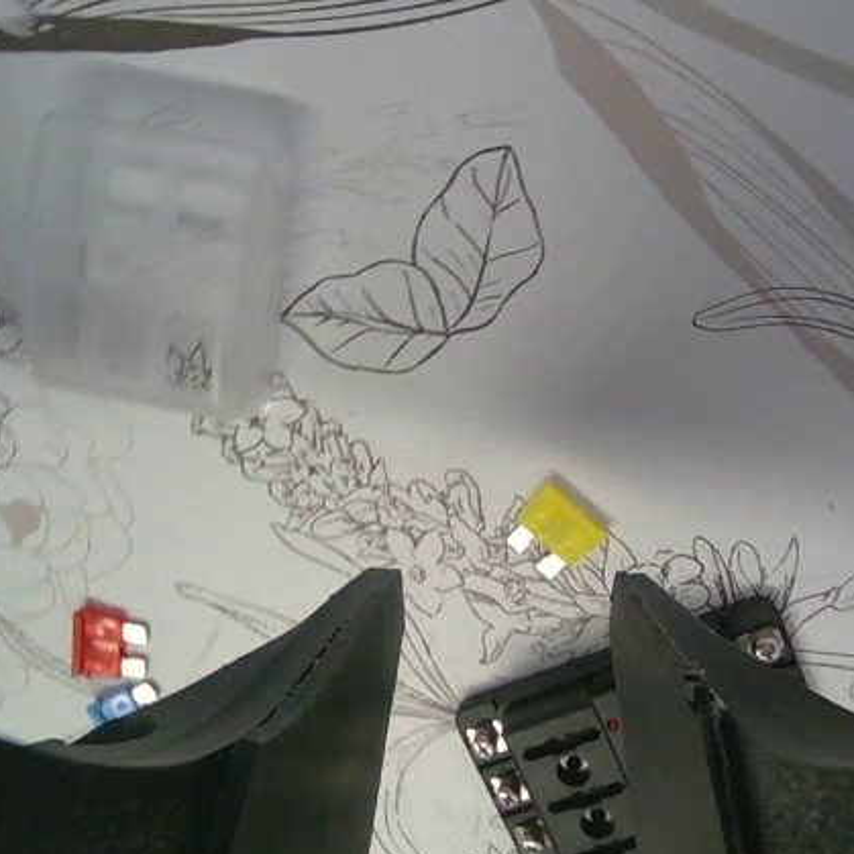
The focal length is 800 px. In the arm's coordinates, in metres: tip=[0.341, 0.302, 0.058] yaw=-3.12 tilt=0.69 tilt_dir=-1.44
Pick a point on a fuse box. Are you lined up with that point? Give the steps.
Fuse box: at (563, 785)
Going straight down, the gripper lands at: (514, 528)
Gap right in the picture ≈ 0.014 m
Gap up in the picture ≈ -0.058 m
Picture right, in the arm's axes = (cos(yaw), sin(yaw)) = (cos(-3.12), sin(-3.12)) = (-1.000, -0.022)
Picture up, in the arm's axes = (-sin(yaw), cos(yaw)) = (0.022, -1.000)
Move = gap right × picture right + gap up × picture up = 0.014 × (-1.000, -0.022) + (-0.058) × (0.022, -1.000) = (-0.015, 0.058) m
New position = tip + move = (0.341, 0.302) + (-0.015, 0.058) = (0.326, 0.360) m
Distance to move = √((-0.015)² + 0.058²) = 0.060 m
Lined up (within 0.02 m)? 0.060 ≥ 0.02, so no
